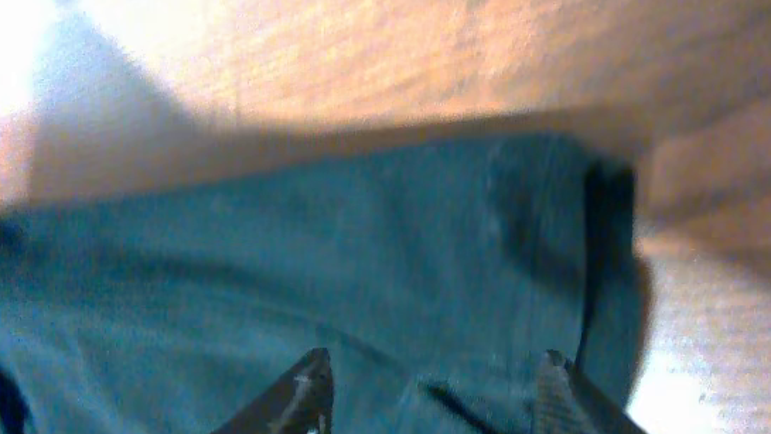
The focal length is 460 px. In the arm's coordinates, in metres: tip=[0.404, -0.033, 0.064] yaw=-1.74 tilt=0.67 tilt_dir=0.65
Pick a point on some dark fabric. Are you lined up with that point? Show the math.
Dark fabric: at (401, 256)
Where the gripper would land if it went straight down: (539, 322)
Offset right in the picture: about -0.055 m
Offset up in the picture: about 0.020 m
Picture right, in the arm's axes = (cos(yaw), sin(yaw)) = (cos(-1.74), sin(-1.74)) = (-0.168, -0.986)
Picture up, in the arm's axes = (-sin(yaw), cos(yaw)) = (0.986, -0.168)
Move = offset right * picture right + offset up * picture up = -0.055 * (-0.168, -0.986) + 0.020 * (0.986, -0.168) = (0.029, 0.051) m
Goal = tip + move = (0.404, -0.033) + (0.029, 0.051) = (0.433, 0.018) m
Distance to move = sqrt(0.029^2 + 0.051^2) = 0.059 m
Lined up (within 0.02 m)? 0.059 >= 0.02, so no
